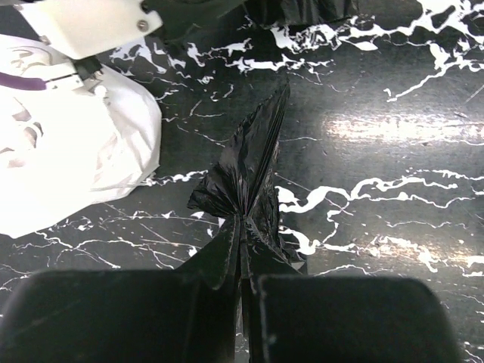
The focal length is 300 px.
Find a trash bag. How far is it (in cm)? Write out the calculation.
Position in the image: (268, 13)
Edges: (247, 13), (355, 13)
Apparent span = 355 - 247 = 108 px
True span ~ 8.7 cm
Distance from the camera = focal length * true span / apparent span = 300 * 8.7 / 108 = 24.2 cm
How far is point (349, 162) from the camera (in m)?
0.251
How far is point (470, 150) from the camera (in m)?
0.230
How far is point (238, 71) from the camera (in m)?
0.257
